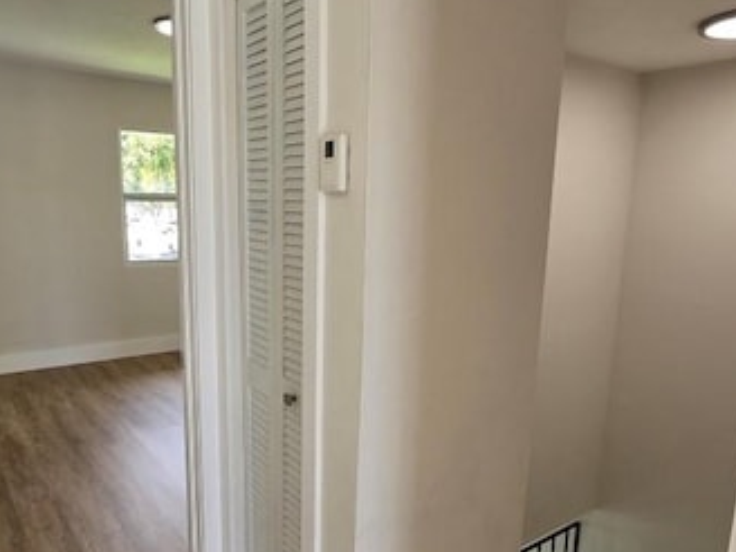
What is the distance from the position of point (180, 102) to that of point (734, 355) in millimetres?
2983

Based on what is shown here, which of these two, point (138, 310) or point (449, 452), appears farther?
point (138, 310)

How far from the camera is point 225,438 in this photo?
1.91 meters

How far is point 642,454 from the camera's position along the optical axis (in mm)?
3583

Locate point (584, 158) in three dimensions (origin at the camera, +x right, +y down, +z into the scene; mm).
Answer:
(1148, -613, 3300)

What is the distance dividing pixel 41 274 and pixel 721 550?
5151mm

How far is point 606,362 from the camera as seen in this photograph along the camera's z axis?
3720 mm

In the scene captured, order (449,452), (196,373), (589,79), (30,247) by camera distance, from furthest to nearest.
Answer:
(30,247) > (589,79) > (196,373) > (449,452)

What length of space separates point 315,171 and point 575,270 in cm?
238

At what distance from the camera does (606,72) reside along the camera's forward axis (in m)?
3.33

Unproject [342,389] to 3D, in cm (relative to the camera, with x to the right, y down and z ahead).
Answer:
(-7, 28, 140)

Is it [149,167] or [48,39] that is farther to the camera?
[149,167]

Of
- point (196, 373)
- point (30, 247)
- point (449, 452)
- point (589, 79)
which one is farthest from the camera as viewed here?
point (30, 247)

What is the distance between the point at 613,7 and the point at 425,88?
134 cm

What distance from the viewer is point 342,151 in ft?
4.36

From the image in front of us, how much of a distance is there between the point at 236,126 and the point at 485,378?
3.42ft

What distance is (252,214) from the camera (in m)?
1.80

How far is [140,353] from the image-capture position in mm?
5418

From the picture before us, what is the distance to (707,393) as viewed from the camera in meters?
3.26

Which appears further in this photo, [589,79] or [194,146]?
[589,79]

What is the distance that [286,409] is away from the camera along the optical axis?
171 cm

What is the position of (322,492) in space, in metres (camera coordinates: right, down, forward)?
(-0.12, 0.56, 1.48)

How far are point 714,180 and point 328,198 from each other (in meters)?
2.68
